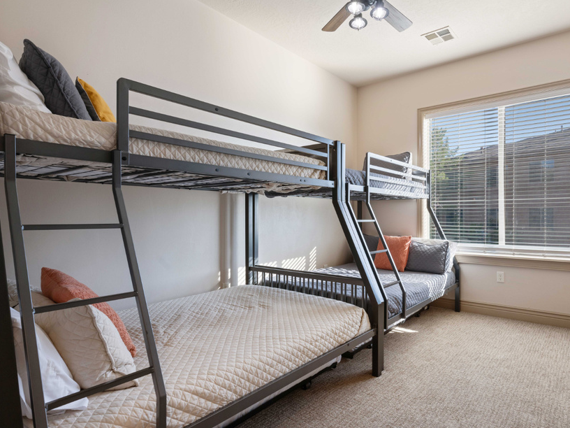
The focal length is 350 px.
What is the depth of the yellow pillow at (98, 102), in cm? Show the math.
Edges: (79, 77), (105, 122)
Actual size: about 26.3 cm
Size in pixels = sqrt((105 - 79)^2 + (122 - 77)^2) = 52 px
Depth = focal length * actual size / size in pixels = 350 * 26.3 / 52 = 177.0 cm
